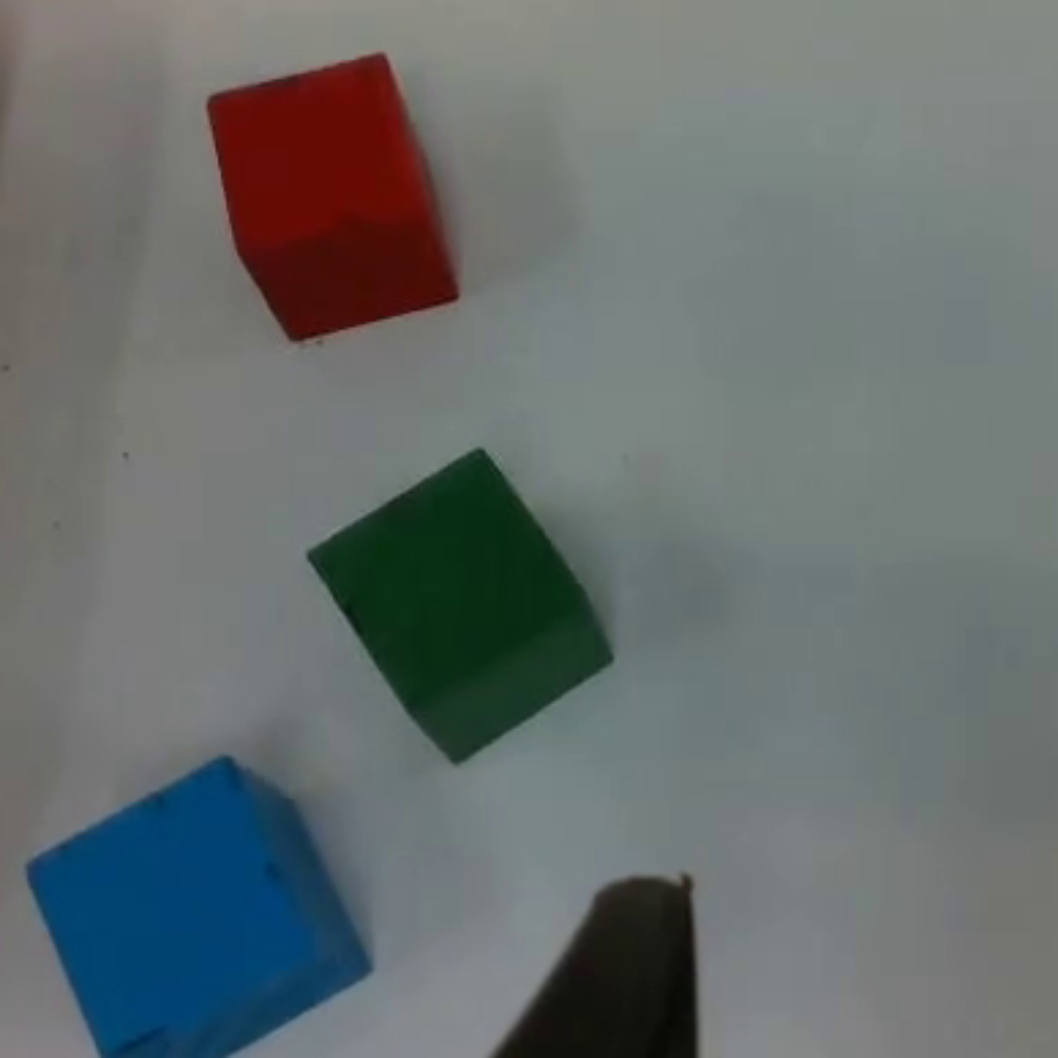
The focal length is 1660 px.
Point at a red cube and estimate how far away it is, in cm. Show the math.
Pixel: (336, 224)
Opposite edges: (297, 78), (361, 324)
Size in pixels = √((361 − 297)² + (324 − 78)²) = 254 px
Real size ≈ 6.7 cm
Depth = focal length × real size ÷ size in pixels = 1660 × 6.7 ÷ 254 = 43.8 cm
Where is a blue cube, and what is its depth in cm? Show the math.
Pixel: (197, 920)
Opposite edges: (72, 989), (317, 857)
Size in pixels = √((317 − 72)² + (989 − 857)²) = 278 px
Real size ≈ 6.0 cm
Depth = focal length × real size ÷ size in pixels = 1660 × 6.0 ÷ 278 = 35.8 cm
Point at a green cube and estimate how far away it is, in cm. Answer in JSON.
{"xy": [470, 612], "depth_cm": 38.6}
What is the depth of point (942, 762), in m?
0.420
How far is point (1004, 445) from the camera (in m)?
0.453
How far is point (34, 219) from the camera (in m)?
0.489
